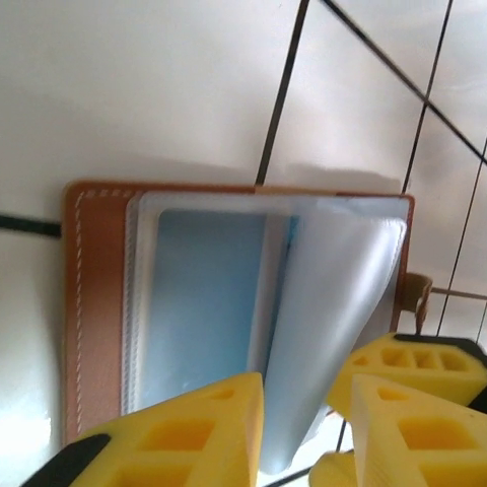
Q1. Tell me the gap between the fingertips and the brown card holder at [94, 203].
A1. Looks like 6.9 centimetres.

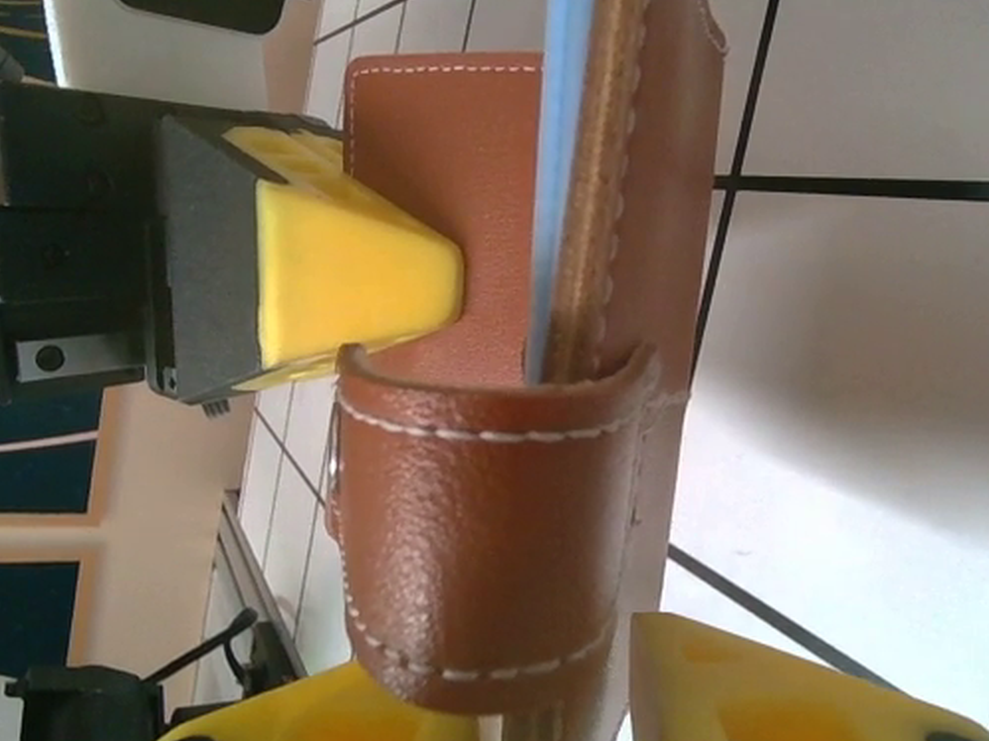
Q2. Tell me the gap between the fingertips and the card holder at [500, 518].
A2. Looks like 4.7 centimetres.

